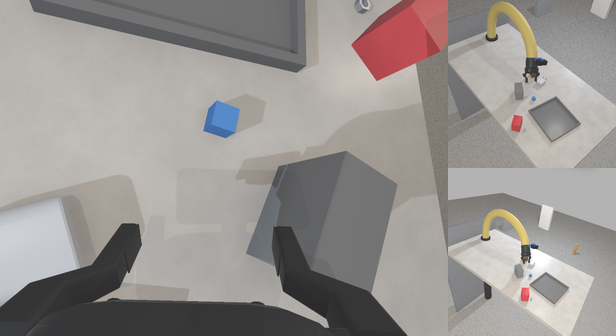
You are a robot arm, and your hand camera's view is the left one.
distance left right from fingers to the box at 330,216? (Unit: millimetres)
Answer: right: 63
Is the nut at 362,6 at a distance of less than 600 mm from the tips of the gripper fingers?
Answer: Yes.
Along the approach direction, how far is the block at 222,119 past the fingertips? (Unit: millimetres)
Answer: 79
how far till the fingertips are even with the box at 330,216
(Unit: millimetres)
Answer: 19
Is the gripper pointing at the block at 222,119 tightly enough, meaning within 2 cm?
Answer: No.
